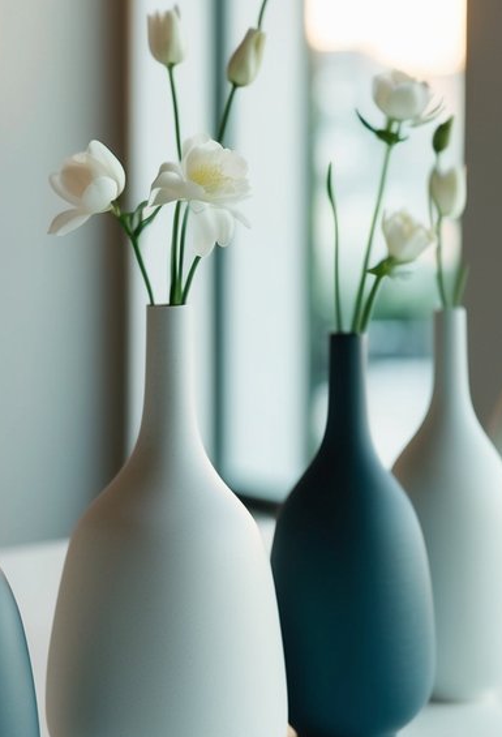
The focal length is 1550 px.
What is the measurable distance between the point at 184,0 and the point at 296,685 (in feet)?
7.86

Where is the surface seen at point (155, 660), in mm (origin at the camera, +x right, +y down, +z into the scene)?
(-51, 155, 840)

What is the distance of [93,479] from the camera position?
320cm

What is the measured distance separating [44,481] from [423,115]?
7.29ft

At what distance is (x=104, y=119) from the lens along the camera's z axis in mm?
3105

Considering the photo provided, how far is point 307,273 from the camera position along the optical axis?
329 centimetres

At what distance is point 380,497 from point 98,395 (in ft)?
7.36

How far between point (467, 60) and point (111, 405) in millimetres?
1132

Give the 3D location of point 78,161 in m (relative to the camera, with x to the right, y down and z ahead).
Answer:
(-0.09, -0.11, 0.80)

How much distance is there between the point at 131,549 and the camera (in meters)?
0.84

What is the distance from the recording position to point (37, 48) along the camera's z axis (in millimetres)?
2990

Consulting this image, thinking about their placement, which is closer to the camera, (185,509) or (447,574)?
(185,509)

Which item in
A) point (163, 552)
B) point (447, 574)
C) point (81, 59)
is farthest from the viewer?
point (81, 59)

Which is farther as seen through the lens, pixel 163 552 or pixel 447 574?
pixel 447 574

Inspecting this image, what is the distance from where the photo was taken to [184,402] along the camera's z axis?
0.86 meters

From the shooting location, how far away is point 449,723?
1.07 metres

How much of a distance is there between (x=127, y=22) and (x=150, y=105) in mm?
173

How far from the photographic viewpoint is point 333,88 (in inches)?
123

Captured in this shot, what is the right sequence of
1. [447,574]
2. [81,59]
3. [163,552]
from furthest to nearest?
[81,59] > [447,574] > [163,552]

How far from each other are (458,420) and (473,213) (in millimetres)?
1418

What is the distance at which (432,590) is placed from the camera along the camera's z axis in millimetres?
1049

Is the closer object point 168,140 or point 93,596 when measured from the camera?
point 93,596

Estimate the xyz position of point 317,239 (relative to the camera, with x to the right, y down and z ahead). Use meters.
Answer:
(0.14, -0.27, 3.25)
